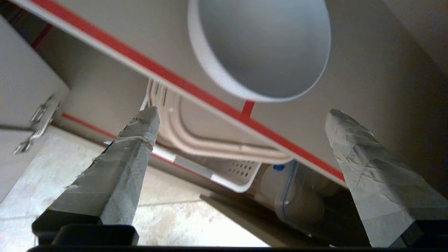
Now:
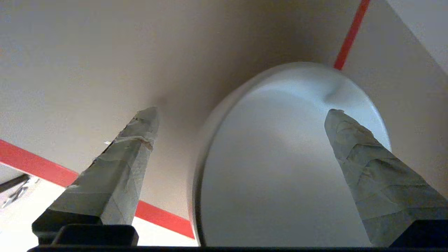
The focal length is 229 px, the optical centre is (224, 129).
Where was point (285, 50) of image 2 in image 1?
out of view
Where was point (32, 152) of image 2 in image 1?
[74, 12]
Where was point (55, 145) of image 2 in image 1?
[90, 10]
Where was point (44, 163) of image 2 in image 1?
[82, 22]
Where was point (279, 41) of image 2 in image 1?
out of view
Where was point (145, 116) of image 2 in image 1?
on the gripper
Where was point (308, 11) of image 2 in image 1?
out of view
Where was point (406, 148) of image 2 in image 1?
[351, 57]
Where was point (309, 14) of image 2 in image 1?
out of view
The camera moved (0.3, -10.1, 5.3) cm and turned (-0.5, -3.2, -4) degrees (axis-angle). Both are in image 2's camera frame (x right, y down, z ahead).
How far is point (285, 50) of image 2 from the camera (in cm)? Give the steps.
In image 1: out of view, so can't triangulate
Depth ≈ 16.4 cm
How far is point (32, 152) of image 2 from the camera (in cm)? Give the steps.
In image 1: (74, 12)
Lens distortion: small
Without the rotation = (74, 12) rotated by (0.5, 3.2, 4) degrees = (99, 4)
Disparity in y = 4 − 152 = -148 px
Pixels from centre = 4 − 129 = -125 px
Depth = (focal length × move down − pixels from centre × move ahead) / disparity = (229 × (-10.1) − (-125) × 5.3) / (-148) = (-2312.9 − (-662.5)) / (-148) = -1650.4 / (-148) = 11.2 cm
